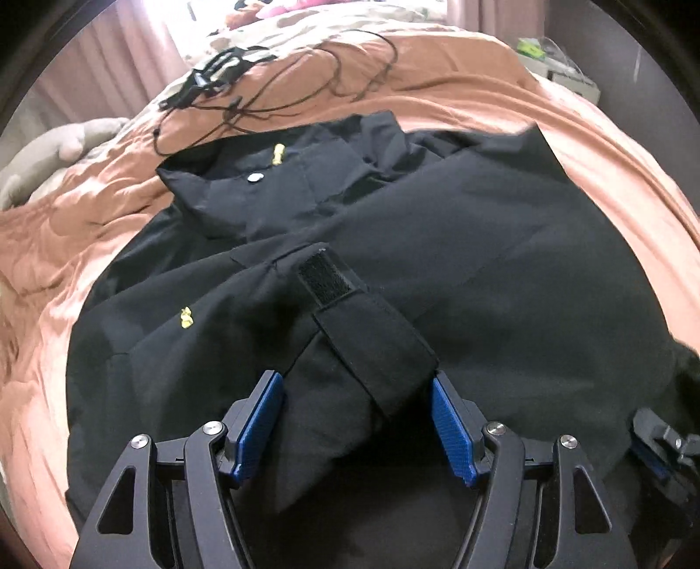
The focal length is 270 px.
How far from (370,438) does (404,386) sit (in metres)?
0.029

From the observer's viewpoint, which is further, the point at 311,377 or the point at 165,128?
the point at 165,128

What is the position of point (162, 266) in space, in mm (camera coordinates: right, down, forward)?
(-162, -33, 189)

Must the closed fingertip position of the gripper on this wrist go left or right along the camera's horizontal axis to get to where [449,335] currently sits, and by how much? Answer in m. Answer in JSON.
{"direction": "right", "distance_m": 0.047}

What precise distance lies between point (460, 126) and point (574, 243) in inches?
7.82

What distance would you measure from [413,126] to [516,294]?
0.227 meters

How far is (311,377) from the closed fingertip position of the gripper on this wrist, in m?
0.020

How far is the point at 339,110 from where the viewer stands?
275 millimetres

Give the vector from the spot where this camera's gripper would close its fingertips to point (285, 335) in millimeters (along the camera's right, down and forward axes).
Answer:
(-37, -18, 16)

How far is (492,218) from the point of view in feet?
0.453

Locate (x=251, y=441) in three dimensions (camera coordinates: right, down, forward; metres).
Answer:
(-0.033, 0.046, 0.078)

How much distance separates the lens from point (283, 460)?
0.101 meters

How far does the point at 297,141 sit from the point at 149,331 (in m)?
0.232

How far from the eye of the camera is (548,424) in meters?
0.091

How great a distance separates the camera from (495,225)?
13.6 centimetres

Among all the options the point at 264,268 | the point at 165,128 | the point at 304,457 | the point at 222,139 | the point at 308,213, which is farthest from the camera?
the point at 165,128

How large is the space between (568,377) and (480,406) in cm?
4.9

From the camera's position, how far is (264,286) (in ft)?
0.488

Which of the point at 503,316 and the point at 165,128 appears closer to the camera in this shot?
the point at 503,316

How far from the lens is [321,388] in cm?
12.3

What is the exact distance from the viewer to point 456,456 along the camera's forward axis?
3.13 inches

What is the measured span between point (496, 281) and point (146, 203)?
0.404m

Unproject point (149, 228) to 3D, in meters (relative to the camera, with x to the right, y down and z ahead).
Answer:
(-0.208, -0.079, 0.214)

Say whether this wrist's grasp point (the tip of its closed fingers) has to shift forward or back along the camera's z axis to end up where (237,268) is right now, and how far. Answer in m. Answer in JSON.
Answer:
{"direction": "forward", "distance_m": 0.031}

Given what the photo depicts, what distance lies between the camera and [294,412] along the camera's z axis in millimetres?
115

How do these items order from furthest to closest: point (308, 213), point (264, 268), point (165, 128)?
point (165, 128)
point (308, 213)
point (264, 268)

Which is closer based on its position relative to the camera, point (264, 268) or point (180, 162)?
point (264, 268)
